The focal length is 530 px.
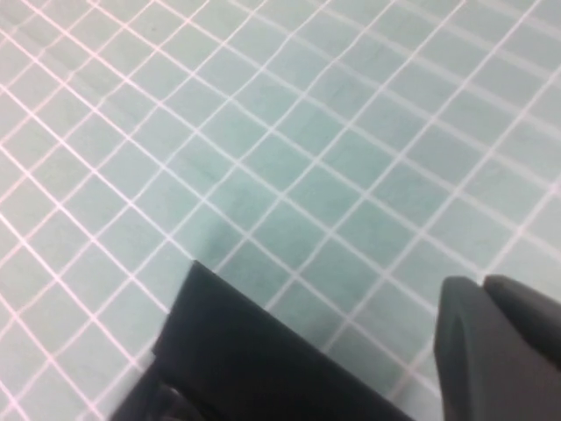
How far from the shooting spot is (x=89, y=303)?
400 mm

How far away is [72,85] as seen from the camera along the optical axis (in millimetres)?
498

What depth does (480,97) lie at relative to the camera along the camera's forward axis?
42.0 cm

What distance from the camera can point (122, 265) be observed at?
40.7 centimetres

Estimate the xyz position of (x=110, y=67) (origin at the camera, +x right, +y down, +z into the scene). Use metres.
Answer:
(-0.156, -0.144, 0.498)

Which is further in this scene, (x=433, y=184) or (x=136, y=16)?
(x=136, y=16)

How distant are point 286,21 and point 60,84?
0.717ft

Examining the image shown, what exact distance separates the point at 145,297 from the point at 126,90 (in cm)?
20.0

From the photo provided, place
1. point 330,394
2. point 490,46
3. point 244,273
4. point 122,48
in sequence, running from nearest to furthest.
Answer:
1. point 330,394
2. point 244,273
3. point 490,46
4. point 122,48

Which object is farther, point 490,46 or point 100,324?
point 490,46

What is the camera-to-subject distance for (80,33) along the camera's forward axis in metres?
0.525

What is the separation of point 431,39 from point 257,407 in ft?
1.076

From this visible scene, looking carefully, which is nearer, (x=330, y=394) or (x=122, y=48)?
(x=330, y=394)

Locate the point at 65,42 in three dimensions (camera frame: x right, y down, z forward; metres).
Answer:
(-0.208, -0.175, 0.524)

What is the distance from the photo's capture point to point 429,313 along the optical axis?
14.01 inches

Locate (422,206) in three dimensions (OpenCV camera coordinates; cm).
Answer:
(10.5, -1.1, 39.0)

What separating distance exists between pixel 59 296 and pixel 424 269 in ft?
0.890

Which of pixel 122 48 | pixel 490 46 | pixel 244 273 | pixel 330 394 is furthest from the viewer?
pixel 122 48

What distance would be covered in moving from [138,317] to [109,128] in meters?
0.176

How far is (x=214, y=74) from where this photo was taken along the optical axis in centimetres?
47.3

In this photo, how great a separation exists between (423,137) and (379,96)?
54mm

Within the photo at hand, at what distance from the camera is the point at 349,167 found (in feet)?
1.358

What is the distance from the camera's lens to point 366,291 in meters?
0.370
